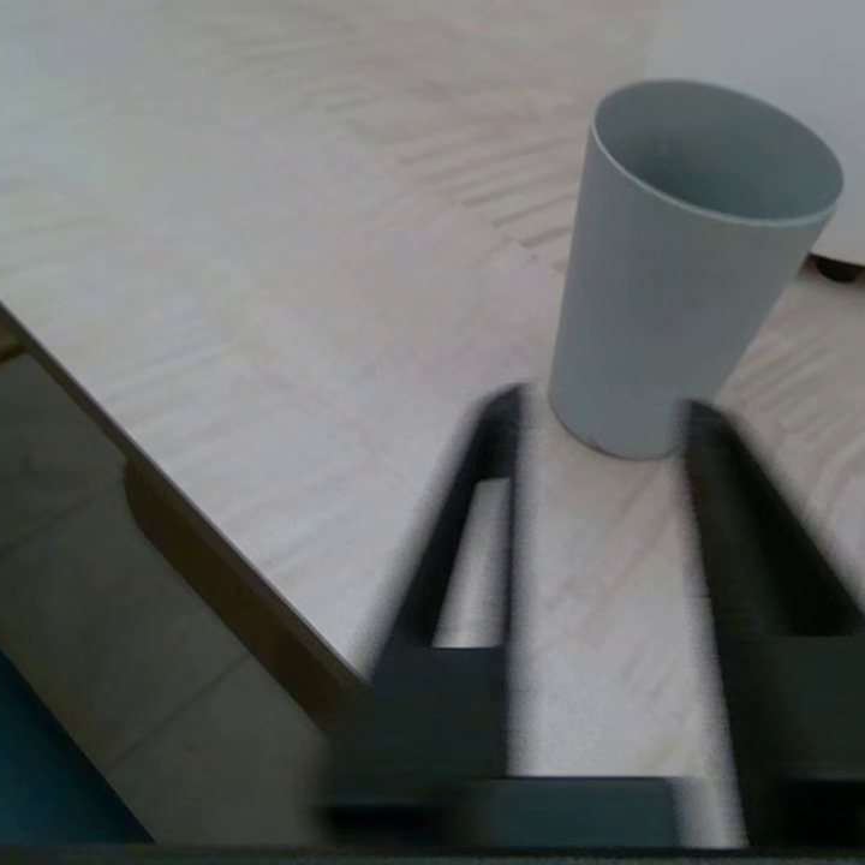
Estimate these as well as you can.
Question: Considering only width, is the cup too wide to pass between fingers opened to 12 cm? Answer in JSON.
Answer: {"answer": false}

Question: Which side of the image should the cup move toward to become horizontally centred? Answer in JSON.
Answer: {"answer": "left"}

